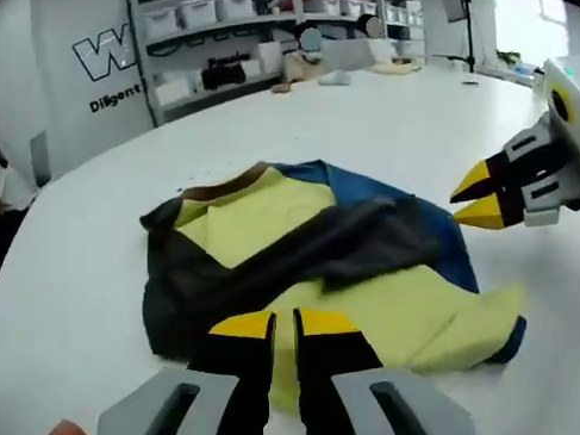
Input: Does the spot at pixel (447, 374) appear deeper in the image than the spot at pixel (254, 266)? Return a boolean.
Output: false
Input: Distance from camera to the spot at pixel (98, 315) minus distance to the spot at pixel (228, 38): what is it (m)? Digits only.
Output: -1.966
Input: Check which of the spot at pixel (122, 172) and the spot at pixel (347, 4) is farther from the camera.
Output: spot at pixel (347, 4)
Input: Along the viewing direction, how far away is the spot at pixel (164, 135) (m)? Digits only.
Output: 0.684
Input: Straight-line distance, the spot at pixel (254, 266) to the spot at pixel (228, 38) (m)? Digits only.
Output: 2.835
